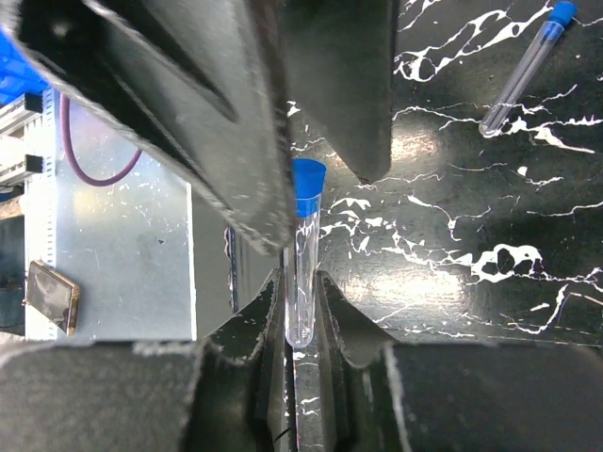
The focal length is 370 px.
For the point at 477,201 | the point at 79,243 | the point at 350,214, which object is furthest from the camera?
the point at 79,243

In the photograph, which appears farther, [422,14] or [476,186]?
[422,14]

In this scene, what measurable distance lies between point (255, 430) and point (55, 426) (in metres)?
0.041

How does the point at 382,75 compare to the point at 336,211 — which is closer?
the point at 382,75

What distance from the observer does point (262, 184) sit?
87 mm

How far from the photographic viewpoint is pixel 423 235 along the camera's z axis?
281mm

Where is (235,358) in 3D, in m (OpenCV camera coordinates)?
(-0.013, 0.024, 0.067)

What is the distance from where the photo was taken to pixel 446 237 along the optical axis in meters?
0.271

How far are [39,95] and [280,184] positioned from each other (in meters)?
0.758

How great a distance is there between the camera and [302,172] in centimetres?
11.7

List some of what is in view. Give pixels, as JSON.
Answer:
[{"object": "clear blue-capped tube", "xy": [303, 254]}]

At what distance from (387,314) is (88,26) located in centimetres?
26.6

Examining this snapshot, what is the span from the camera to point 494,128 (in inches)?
9.92

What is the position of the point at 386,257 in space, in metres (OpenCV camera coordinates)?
(0.065, 0.022, 0.296)

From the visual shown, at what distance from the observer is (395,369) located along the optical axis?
35mm

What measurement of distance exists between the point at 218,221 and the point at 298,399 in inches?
7.67

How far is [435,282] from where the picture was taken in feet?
0.903

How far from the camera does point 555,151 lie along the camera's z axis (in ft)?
0.773
